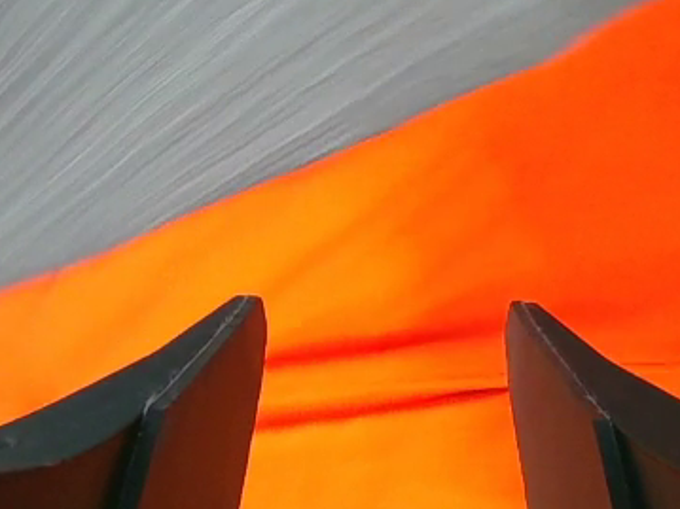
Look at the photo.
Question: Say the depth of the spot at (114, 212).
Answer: 14.8 inches

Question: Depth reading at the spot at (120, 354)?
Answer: 15.5 inches

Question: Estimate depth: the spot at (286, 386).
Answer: 12.5 inches

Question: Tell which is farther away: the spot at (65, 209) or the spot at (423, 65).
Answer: the spot at (65, 209)

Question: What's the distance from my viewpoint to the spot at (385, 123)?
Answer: 10.3 inches

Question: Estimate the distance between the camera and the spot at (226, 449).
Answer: 4.6 inches

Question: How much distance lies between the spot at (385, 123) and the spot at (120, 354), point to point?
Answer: 8.2 inches

